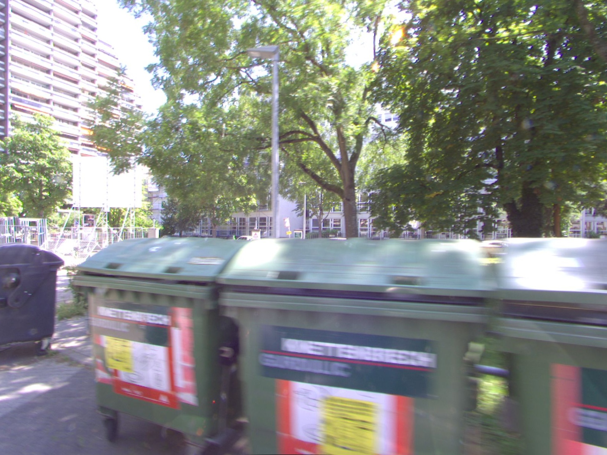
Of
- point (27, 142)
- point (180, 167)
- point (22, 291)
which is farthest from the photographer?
point (27, 142)

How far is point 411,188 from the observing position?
15711mm

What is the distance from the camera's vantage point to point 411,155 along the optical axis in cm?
1737

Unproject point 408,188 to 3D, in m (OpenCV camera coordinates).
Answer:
(4.41, -1.58, 15.91)

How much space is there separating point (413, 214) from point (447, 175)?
2.09 metres

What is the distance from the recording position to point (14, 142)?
2979 centimetres

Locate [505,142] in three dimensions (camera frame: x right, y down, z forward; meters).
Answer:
(8.15, -3.27, 15.40)

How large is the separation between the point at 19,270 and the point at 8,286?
0.21 meters

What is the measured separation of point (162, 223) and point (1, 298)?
4967cm

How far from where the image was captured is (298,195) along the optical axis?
21.3 metres

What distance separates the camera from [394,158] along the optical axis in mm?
20601

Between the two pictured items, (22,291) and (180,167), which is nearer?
(22,291)

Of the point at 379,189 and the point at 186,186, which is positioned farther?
the point at 379,189

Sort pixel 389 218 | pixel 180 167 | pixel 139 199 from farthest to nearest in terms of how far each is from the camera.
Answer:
1. pixel 139 199
2. pixel 389 218
3. pixel 180 167

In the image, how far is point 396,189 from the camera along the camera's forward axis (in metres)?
16.7

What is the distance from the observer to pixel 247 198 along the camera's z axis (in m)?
19.4

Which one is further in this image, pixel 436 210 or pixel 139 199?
pixel 139 199

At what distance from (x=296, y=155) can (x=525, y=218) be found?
30.8ft

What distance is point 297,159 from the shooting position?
689 inches

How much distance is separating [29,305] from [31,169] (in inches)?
1206

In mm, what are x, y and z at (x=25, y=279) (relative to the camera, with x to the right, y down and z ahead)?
(-3449, 623, 4479)

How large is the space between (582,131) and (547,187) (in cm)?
181

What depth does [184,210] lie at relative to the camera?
4612cm
